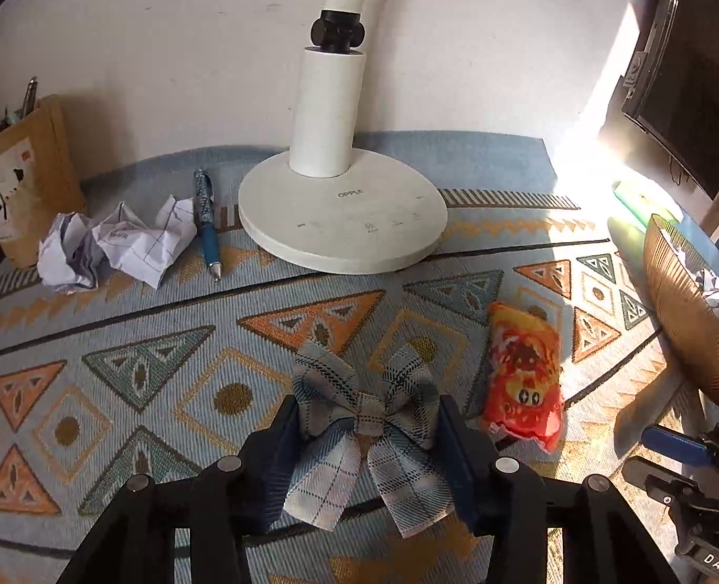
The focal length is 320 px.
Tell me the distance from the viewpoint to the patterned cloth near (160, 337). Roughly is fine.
about 0.15m
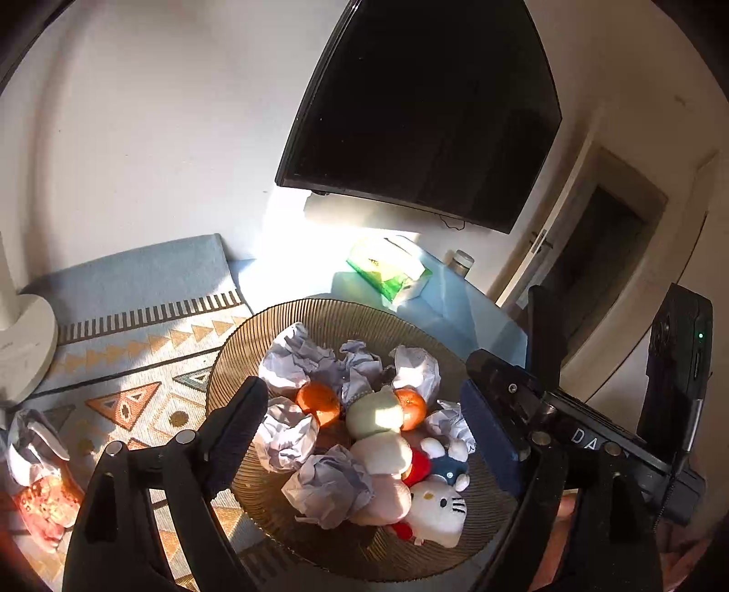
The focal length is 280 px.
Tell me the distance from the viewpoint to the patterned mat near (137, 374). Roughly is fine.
about 0.20m
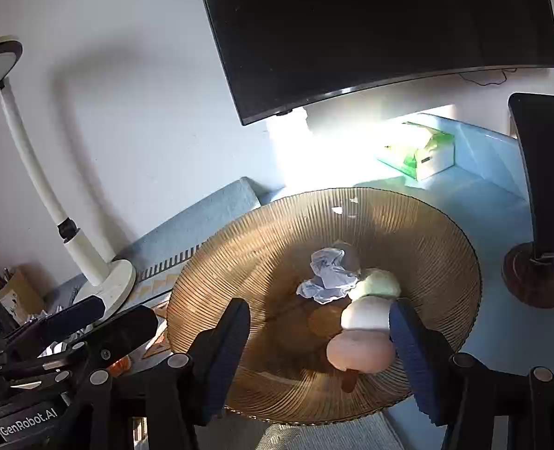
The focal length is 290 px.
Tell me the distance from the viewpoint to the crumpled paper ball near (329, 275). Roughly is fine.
about 0.26m
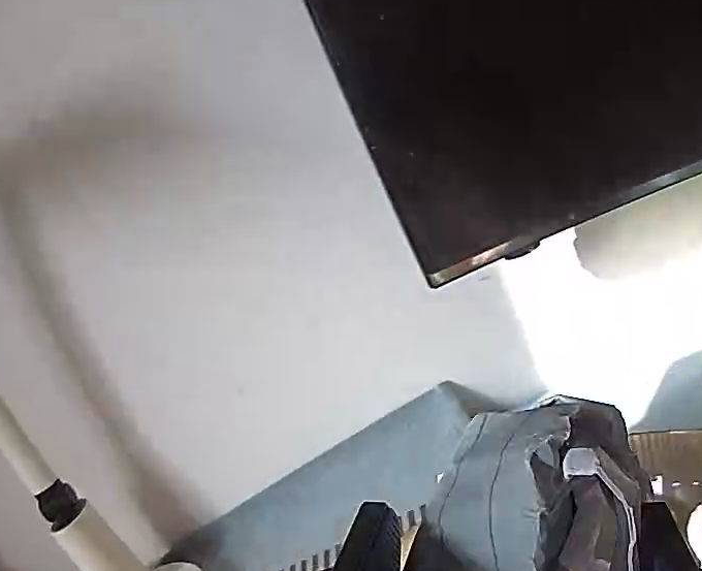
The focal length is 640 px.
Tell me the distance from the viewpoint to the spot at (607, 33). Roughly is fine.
about 0.35m
